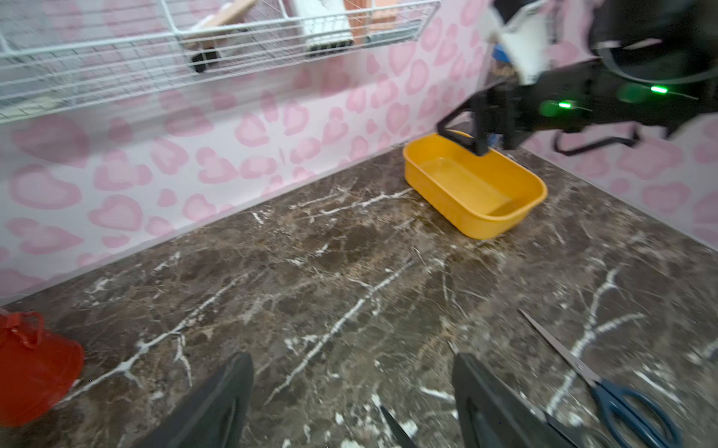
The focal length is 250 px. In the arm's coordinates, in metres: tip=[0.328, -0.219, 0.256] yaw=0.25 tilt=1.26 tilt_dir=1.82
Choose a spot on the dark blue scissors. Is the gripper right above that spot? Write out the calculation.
Dark blue scissors: pixel (609, 394)
Spot straight below the gripper: (350, 447)
Offset right in the image ≈ 0.297 m
Offset up in the image ≈ 0.043 m
Image right, in the arm's axes = (cos(yaw), sin(yaw)) = (cos(0.25), sin(0.25)) = (0.969, 0.247)
Image up, in the arm's axes = (-sin(yaw), cos(yaw)) = (-0.247, 0.969)
Move = offset right × image right + offset up × image up = 0.297 × (0.969, 0.247) + 0.043 × (-0.247, 0.969) = (0.277, 0.115) m
New position = tip + move = (0.328, -0.219) + (0.277, 0.115) = (0.605, -0.104) m
Distance to move = √(0.277² + 0.115²) = 0.300 m
Lined up (within 0.02 m)? 0.300 ≥ 0.02, so no
